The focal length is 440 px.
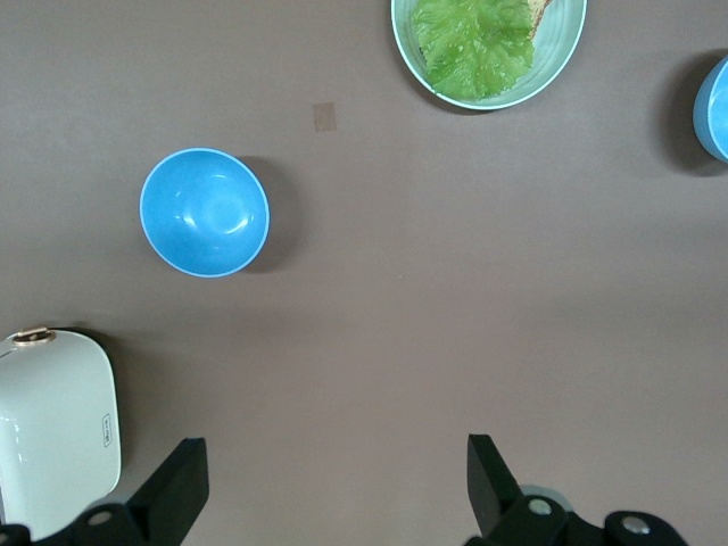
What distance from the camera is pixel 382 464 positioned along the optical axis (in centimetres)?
59.1

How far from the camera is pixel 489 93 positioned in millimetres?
458

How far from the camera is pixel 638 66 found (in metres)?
0.48

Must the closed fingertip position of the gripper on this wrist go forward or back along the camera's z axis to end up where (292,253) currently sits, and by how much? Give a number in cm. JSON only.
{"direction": "forward", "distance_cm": 36.0}

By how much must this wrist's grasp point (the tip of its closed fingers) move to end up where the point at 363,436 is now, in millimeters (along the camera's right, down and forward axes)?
(5, 146, 416)

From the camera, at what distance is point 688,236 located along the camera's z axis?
521 mm

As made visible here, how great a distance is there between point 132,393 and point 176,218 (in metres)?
0.24

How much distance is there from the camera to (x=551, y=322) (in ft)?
1.79

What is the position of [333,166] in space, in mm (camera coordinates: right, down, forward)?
(-38, -126, 501)

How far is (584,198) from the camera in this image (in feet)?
1.68

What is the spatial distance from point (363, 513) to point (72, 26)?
2.247 feet

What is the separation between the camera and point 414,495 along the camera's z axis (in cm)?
60.2

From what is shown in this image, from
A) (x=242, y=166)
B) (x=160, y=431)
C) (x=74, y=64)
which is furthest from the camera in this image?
(x=160, y=431)

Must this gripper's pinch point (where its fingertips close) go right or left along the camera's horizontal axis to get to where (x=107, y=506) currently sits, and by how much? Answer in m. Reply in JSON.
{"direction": "left", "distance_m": 0.052}

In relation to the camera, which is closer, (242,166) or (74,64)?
(242,166)

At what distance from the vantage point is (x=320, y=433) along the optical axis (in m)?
0.58

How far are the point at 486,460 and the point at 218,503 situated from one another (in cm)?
59.1

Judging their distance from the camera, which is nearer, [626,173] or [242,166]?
[242,166]

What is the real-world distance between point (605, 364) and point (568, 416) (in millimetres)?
84

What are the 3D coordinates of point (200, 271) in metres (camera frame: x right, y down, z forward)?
(-0.180, -0.007, 0.474)

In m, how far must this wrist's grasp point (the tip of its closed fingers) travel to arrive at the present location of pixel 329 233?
0.37

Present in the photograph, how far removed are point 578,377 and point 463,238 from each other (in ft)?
0.78

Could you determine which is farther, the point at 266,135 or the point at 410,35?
the point at 266,135

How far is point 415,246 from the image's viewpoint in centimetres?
52.2

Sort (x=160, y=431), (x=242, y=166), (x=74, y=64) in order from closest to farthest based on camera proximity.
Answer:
(x=242, y=166)
(x=74, y=64)
(x=160, y=431)

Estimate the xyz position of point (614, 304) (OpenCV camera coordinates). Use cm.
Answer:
(30.5, 3.2, 54.0)

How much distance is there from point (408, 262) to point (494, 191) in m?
0.13
